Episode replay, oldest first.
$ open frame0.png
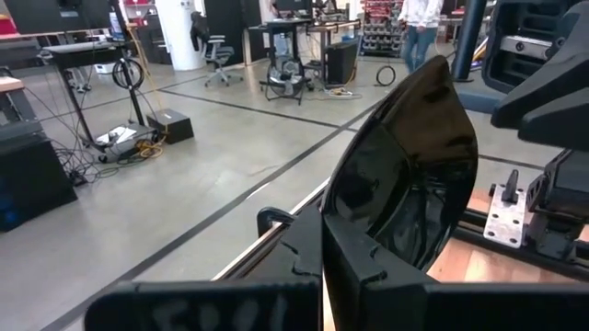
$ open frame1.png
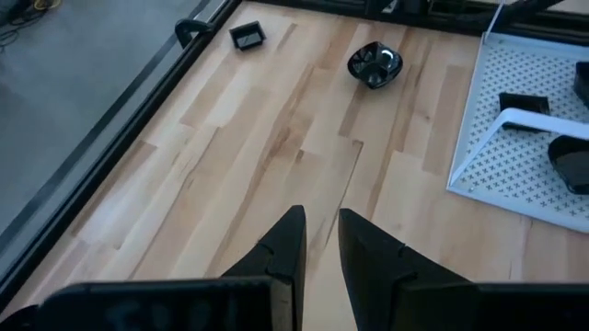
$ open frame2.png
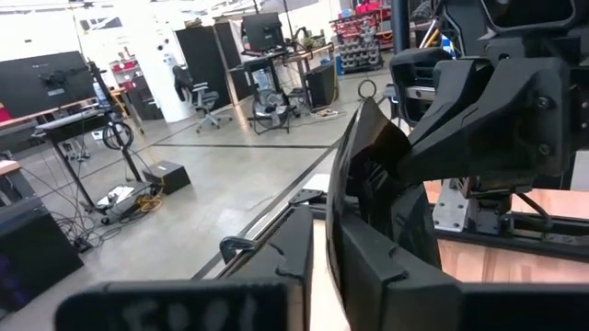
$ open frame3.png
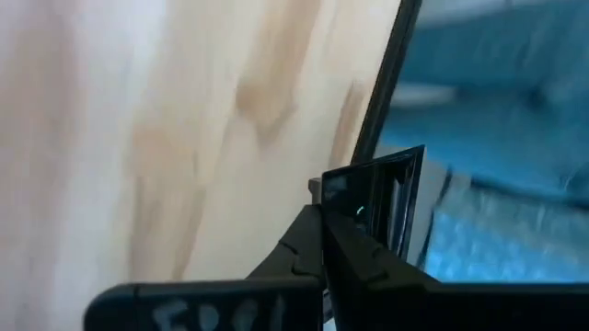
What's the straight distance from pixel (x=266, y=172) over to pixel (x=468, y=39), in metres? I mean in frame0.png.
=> 1.90
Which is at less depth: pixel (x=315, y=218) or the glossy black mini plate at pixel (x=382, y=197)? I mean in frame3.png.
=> pixel (x=315, y=218)
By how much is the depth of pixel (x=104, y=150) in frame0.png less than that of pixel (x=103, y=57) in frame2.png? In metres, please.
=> 2.14
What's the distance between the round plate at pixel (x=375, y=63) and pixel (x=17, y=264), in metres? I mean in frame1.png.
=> 0.59
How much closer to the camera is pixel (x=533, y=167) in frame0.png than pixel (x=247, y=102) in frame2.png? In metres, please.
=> 3.12
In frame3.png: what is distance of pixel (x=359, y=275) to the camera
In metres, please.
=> 0.06
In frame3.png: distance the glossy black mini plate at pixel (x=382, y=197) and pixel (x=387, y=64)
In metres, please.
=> 0.13
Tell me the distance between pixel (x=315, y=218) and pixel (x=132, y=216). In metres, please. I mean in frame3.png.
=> 0.10
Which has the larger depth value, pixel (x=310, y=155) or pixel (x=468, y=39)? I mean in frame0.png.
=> pixel (x=310, y=155)
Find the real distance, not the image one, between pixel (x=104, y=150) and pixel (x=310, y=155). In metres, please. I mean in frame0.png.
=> 1.95
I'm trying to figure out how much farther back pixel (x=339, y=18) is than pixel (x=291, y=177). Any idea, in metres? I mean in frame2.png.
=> 2.26
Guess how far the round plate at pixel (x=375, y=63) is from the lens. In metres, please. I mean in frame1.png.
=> 0.49
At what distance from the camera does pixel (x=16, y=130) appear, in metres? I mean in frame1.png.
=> 1.75
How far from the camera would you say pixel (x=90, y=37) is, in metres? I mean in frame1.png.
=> 2.09
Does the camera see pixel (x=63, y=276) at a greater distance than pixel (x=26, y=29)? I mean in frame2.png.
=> No.
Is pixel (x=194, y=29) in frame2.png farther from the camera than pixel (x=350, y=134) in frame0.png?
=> Yes.
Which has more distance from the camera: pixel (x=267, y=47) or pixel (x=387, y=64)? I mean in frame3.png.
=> pixel (x=387, y=64)
